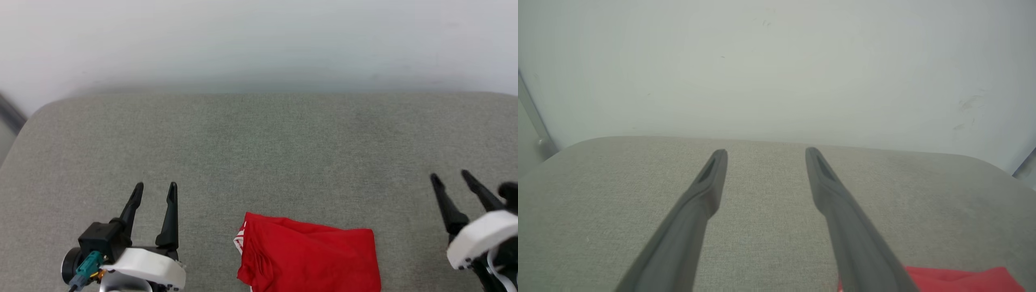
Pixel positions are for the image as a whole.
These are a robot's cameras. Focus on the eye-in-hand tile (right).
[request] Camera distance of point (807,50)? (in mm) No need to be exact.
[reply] 546
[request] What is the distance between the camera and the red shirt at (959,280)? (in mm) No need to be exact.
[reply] 229
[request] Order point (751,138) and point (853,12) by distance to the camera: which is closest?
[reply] point (853,12)
